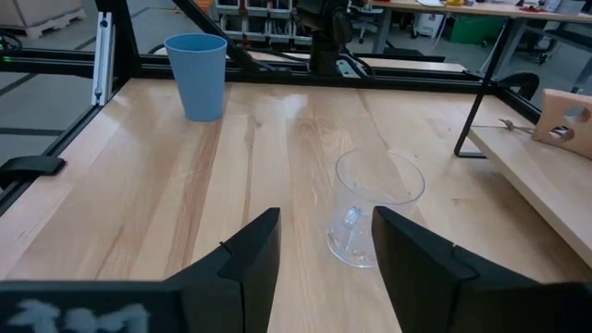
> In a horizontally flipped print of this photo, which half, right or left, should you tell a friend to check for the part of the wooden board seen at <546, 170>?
left
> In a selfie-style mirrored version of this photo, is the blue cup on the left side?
no
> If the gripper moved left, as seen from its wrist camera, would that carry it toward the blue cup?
yes
